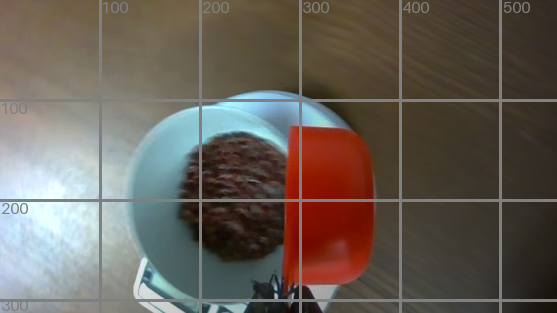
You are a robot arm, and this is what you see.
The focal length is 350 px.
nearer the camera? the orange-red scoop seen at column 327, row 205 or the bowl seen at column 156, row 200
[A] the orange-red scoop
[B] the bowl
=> [A]
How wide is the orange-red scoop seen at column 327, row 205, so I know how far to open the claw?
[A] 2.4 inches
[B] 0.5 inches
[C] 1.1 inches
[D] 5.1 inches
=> [C]
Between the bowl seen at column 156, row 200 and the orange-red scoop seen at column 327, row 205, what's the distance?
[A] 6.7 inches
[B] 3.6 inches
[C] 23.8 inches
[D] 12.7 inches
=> [A]
